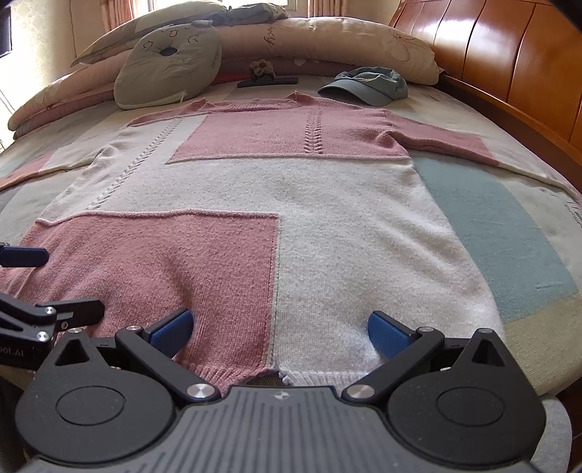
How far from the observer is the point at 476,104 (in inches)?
23.55

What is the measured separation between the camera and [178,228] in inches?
7.94

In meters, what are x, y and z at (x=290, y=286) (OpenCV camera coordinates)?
(0.005, 0.022, 0.164)

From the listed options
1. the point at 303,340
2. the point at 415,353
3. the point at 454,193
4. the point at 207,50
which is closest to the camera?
the point at 415,353

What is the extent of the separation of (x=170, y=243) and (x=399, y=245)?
0.556ft

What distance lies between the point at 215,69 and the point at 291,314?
708mm

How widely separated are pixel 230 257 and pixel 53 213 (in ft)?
0.82

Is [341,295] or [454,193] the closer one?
[341,295]

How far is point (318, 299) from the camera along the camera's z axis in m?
0.16

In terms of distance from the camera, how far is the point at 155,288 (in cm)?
16.4

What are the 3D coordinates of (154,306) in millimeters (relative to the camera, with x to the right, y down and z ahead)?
(-80, 35, 154)

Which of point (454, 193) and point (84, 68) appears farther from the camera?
point (84, 68)

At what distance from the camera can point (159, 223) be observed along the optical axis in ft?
0.70

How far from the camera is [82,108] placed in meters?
0.77

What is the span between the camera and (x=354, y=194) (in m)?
0.23

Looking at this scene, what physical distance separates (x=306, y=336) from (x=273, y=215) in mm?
106

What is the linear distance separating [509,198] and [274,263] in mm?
294

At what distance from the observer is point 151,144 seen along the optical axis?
0.35m

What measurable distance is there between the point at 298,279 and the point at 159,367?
113mm

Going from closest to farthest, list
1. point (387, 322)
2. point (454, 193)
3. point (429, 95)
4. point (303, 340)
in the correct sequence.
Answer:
point (387, 322) → point (303, 340) → point (454, 193) → point (429, 95)

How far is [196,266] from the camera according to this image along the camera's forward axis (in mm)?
174

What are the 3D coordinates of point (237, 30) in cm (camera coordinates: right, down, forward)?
(-13.8, -68.8, 63.3)

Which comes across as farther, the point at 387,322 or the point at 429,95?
the point at 429,95
